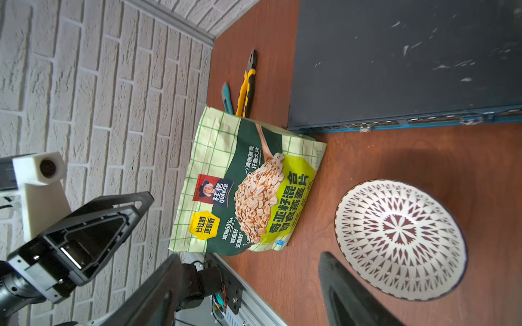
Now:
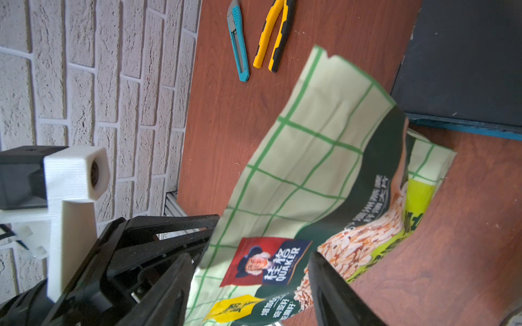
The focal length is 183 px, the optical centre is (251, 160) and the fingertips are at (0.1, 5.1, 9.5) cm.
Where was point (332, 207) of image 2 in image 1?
[230, 158]
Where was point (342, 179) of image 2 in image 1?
[230, 144]
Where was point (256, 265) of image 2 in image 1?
[208, 190]
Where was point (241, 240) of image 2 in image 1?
[198, 175]
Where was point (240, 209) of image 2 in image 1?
[195, 160]
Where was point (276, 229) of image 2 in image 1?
[213, 172]
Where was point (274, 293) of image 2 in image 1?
[223, 216]
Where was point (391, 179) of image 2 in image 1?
[261, 149]
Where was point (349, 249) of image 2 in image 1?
[258, 189]
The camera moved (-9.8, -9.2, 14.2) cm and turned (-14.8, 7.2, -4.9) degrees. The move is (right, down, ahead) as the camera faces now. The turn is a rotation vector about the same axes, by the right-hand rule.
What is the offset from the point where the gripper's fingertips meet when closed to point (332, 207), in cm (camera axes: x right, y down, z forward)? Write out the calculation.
Same point in image 1: (230, 158)
Lens distortion: small
With the camera's turn undone = (230, 158) rotated by (14.8, -7.2, 4.9) degrees = (207, 106)
Parallax in x = 207 − 332 = -125 px
Pixels from centre = 207 − 251 = -44 px
Depth = (focal length × move right − pixels from centre × move ahead) / parallax = (183 × (-9.8) − (-44) × 14.2) / (-125) = (-1793.4 − (-624.8)) / (-125) = -1168.6 / (-125) = 9.3 cm
Right of the camera = (x − centre x) × depth / focal length = (332 − 251) × 9.3 / 183 = 4.1 cm
Down from the camera = (y − centre y) × depth / focal length = (207 − 160) × 9.3 / 183 = 2.4 cm
From the fingertips = (right, down, depth) − fingertips = (4.1, 2.4, 9.3) − (0.1, 5.1, 9.5) = (4.0, -2.7, -0.2) cm
Between the fingers? no
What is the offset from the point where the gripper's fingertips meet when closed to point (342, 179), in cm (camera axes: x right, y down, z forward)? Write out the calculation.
Same point in image 1: (230, 144)
Lens distortion: small
With the camera's turn undone = (230, 144) rotated by (14.8, -7.2, 4.9) degrees = (208, 90)
Parallax in x = 208 − 342 = -134 px
Pixels from centre = 208 − 251 = -43 px
Depth = (focal length × move right − pixels from centre × move ahead) / parallax = (183 × (-9.8) − (-43) × 14.2) / (-134) = (-1793.4 − (-610.6)) / (-134) = -1182.8 / (-134) = 8.8 cm
Right of the camera = (x − centre x) × depth / focal length = (342 − 251) × 8.8 / 183 = 4.4 cm
Down from the camera = (y − centre y) × depth / focal length = (179 − 160) × 8.8 / 183 = 0.9 cm
From the fingertips = (right, down, depth) − fingertips = (4.4, 0.9, 8.8) − (0.1, 5.1, 9.5) = (4.3, -4.2, -0.7) cm
Between the fingers? no
